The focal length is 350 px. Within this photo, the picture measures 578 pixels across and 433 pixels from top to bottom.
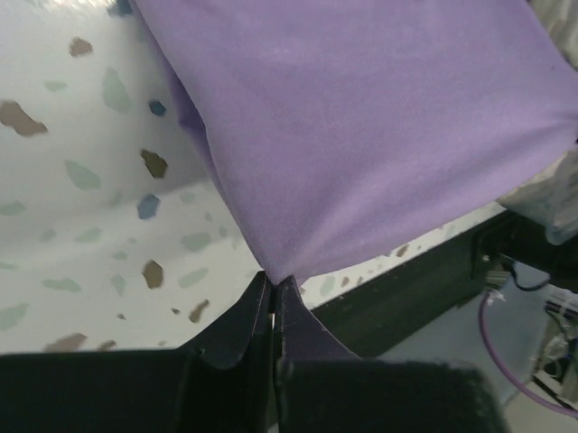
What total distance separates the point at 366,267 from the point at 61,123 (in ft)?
0.894

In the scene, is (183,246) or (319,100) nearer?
(319,100)

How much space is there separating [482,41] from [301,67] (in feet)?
0.422

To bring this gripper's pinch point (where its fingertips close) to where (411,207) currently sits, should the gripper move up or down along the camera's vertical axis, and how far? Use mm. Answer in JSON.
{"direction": "up", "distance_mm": 30}

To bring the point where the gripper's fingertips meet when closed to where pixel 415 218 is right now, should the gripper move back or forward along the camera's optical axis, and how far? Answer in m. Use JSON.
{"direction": "forward", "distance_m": 0.025}

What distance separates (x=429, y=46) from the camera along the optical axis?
21.7 centimetres

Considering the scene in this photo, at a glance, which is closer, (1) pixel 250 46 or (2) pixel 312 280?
(1) pixel 250 46

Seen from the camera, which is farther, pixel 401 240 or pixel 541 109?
pixel 541 109

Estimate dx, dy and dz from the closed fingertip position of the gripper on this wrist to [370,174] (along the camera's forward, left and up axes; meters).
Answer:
(0.017, -0.044, 0.045)

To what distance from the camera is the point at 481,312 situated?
0.548 meters

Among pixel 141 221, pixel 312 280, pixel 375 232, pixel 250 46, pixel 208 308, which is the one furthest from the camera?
pixel 312 280

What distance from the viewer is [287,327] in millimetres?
85

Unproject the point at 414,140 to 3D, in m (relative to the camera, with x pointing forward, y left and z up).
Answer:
(0.182, -0.062, 0.041)

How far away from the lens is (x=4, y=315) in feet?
0.598

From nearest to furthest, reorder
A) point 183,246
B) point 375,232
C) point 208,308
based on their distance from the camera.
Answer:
1. point 375,232
2. point 183,246
3. point 208,308

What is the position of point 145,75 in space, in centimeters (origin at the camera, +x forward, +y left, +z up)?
(18.3, 7.8, 7.5)

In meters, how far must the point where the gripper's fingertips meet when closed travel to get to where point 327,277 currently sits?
0.178

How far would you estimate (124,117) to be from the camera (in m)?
0.184

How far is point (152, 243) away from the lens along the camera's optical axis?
21.5cm

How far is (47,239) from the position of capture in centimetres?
18.2

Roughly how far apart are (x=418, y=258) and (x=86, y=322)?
32.5 cm

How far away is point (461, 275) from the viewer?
46.6cm

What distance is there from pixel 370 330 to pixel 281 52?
298mm

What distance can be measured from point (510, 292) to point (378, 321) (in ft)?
1.142

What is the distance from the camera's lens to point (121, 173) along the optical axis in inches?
7.56

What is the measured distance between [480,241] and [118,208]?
0.426 meters

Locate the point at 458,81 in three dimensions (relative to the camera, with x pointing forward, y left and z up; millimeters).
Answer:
(209, -98, 83)
